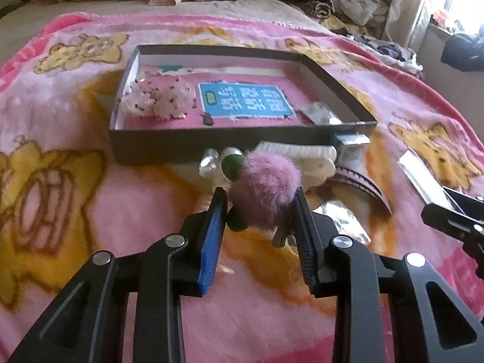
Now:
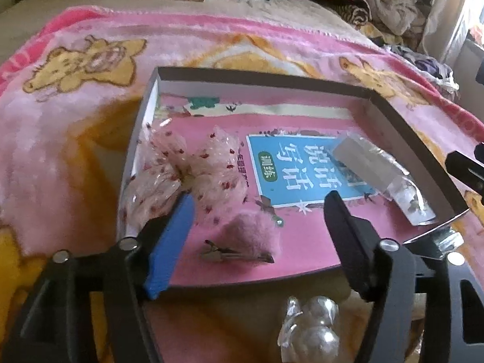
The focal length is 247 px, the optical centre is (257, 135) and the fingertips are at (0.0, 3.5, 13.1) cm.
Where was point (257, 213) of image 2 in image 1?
[200, 120]
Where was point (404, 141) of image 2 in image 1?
[326, 86]
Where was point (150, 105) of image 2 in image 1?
[132, 70]
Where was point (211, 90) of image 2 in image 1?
[176, 60]
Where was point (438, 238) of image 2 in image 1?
[339, 134]
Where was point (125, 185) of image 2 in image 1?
[115, 110]
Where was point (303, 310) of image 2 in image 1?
[219, 154]
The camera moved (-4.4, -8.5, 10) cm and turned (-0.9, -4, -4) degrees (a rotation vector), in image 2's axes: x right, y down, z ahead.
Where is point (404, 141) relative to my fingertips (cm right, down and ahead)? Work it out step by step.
Same point in image 1: (326, 86)
Lens distortion: too large to triangulate
Depth ≈ 27.6 cm
Right of the camera ≈ 18.9 cm
Down from the camera ≈ 0.7 cm
Offset = (right, down, depth) - fingertips = (18.9, 0.7, 27.6) - (0.0, 3.5, 13.1) = (18.9, -2.8, 14.5) cm
Would the fingertips close on that exact spot? no
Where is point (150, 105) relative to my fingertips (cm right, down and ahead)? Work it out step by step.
Same point in image 1: (132, 70)
Lens distortion: too large to triangulate
Depth ≈ 22.2 cm
Right of the camera ≈ -10.3 cm
Down from the camera ≈ -3.0 cm
Offset = (right, down, depth) - fingertips = (-10.3, -3.0, 22.2) - (0.0, 3.5, 13.1) = (-10.3, -6.5, 9.1) cm
Would the fingertips close on that exact spot? no
